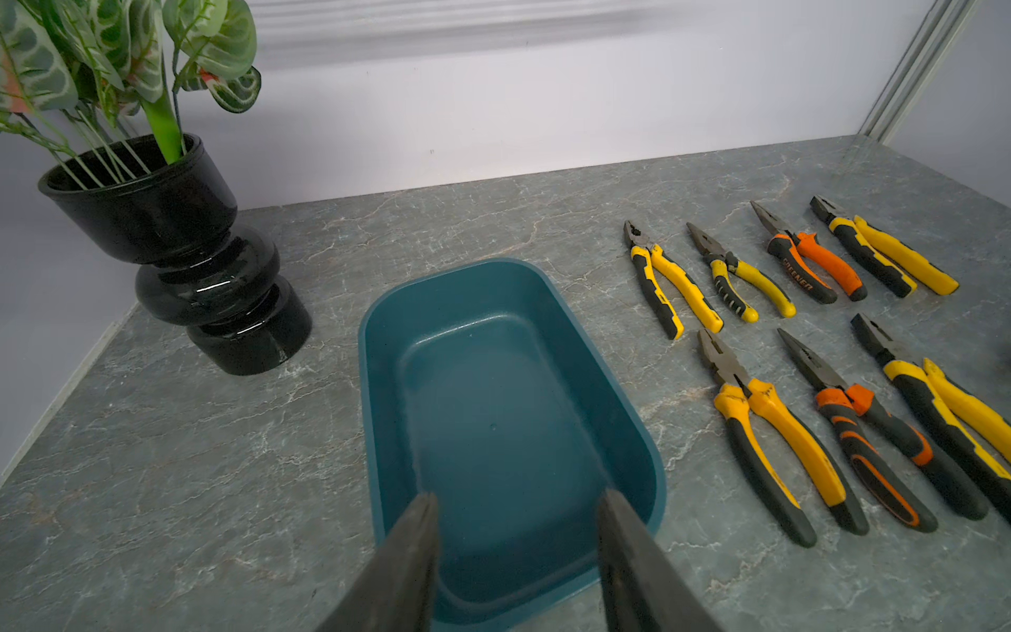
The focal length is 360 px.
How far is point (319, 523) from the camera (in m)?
0.257
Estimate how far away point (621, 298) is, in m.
0.388
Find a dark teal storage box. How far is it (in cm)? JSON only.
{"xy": [503, 422], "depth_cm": 29.6}
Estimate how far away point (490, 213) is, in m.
0.513
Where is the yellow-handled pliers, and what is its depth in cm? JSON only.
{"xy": [647, 253], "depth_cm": 41.1}
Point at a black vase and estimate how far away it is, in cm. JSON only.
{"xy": [159, 220], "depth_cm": 24.7}
